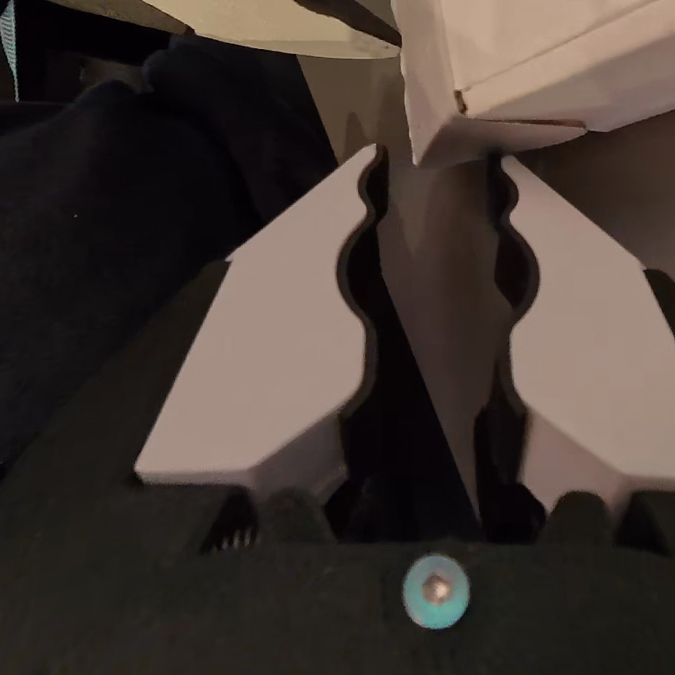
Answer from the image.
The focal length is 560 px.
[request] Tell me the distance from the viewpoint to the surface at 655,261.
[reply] 123 mm
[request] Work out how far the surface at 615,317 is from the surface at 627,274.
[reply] 11 mm
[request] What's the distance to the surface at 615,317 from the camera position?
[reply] 80 mm
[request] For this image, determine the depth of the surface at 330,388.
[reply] 78 mm
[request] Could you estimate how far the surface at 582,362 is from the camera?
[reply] 75 mm
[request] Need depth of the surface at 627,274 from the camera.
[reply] 86 mm
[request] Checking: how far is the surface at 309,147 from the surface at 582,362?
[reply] 199 mm
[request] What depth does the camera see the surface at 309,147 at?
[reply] 246 mm
